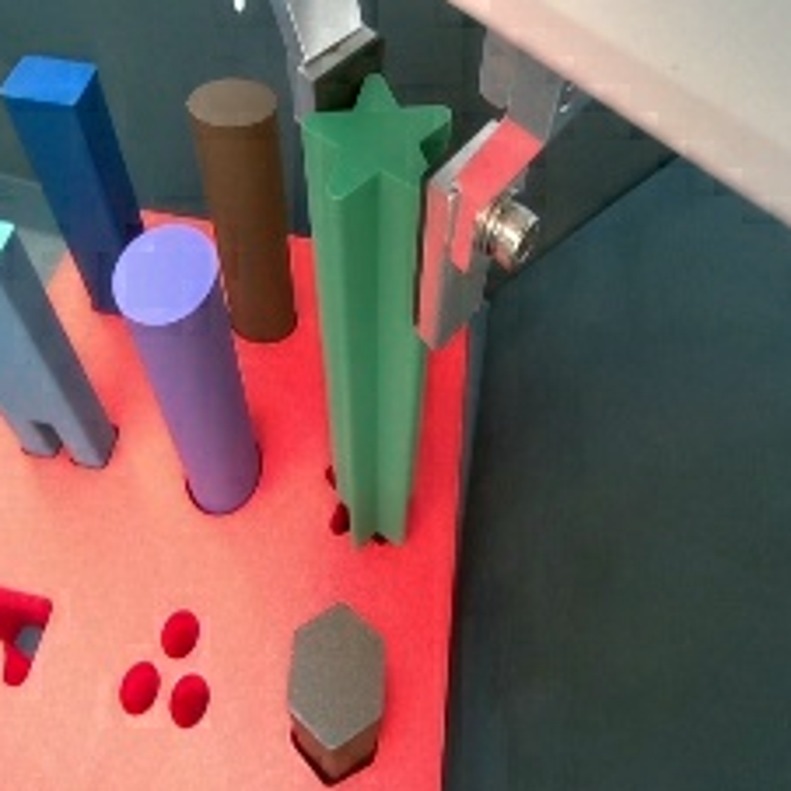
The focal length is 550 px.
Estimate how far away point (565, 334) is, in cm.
29.4
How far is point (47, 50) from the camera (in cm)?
35.2
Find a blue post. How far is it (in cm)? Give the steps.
Pixel: (57, 110)
Edge pixels: (47, 193), (121, 161)
Apparent size = sqrt((121 - 47)^2 + (193 - 161)^2) = 81 px
Real size: about 3.4 cm
Distance from the camera = focal length * real size / apparent size = 550 * 3.4 / 81 = 23.1 cm
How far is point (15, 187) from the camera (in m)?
0.403
